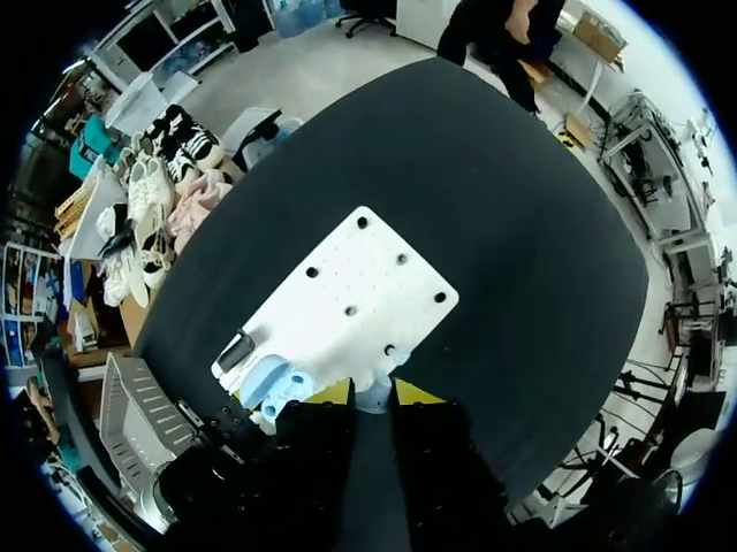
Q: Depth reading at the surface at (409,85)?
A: 12.0 inches
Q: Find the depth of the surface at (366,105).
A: 11.9 inches
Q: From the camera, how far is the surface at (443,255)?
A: 10.9 inches
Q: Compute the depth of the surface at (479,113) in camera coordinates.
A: 11.7 inches
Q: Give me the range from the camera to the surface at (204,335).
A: 10.9 inches
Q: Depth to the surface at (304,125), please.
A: 11.9 inches
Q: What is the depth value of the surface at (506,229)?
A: 11.0 inches
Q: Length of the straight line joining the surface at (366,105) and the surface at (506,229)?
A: 11.1 inches
